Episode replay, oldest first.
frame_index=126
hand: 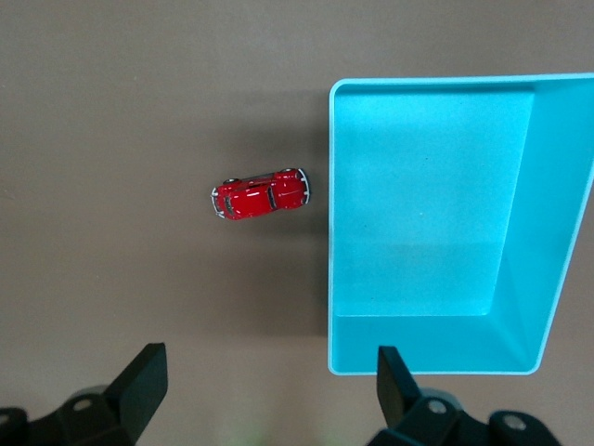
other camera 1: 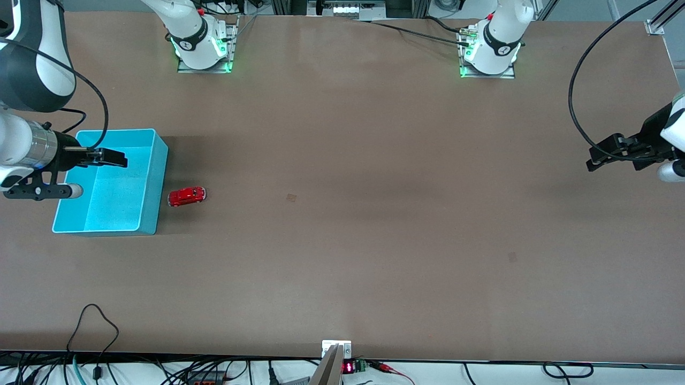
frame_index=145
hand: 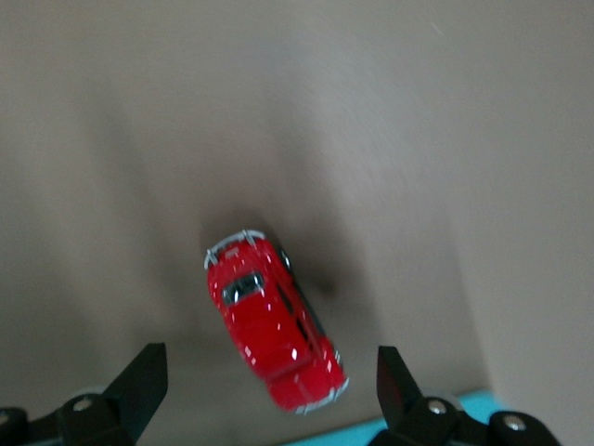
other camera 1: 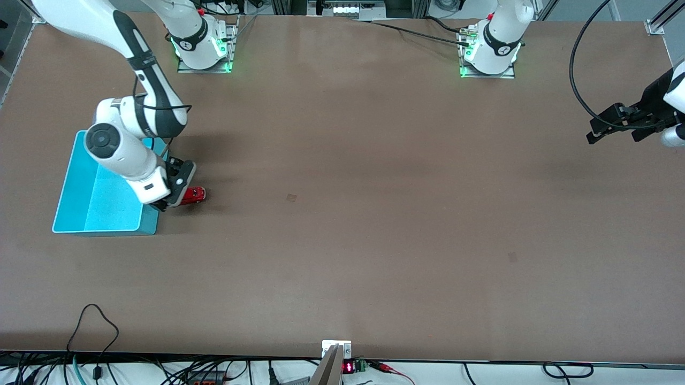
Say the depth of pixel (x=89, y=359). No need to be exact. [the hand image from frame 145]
23 centimeters.
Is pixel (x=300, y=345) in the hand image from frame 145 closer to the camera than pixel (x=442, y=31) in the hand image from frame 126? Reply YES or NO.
YES.
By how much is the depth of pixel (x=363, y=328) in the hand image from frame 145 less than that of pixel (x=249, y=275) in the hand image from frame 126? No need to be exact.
26 centimeters.
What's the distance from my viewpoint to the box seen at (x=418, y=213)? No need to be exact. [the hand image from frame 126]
44 centimeters.
